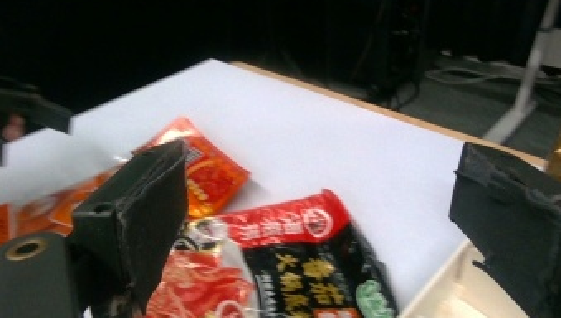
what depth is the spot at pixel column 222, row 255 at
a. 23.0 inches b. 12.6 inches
b
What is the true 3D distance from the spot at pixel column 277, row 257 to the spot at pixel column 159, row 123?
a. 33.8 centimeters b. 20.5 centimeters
a
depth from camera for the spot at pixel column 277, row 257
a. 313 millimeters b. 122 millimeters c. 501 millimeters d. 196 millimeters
a
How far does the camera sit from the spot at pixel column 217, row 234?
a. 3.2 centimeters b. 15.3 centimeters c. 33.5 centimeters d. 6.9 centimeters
c
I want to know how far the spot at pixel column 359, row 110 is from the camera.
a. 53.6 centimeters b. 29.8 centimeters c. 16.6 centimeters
a
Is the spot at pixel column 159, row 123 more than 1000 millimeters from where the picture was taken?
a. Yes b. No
b
